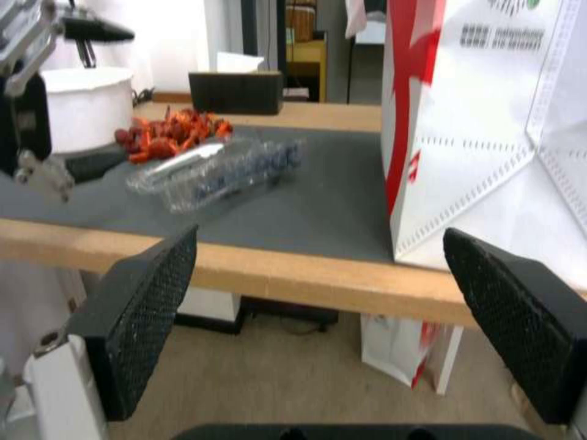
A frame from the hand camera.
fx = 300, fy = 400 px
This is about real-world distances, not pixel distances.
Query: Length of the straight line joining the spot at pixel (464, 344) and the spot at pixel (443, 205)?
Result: around 122.4 centimetres
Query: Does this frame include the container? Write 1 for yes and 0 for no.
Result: 1
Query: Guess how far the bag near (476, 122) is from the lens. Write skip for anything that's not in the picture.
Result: around 24.6 centimetres
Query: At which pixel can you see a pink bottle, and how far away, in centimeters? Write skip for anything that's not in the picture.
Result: skip
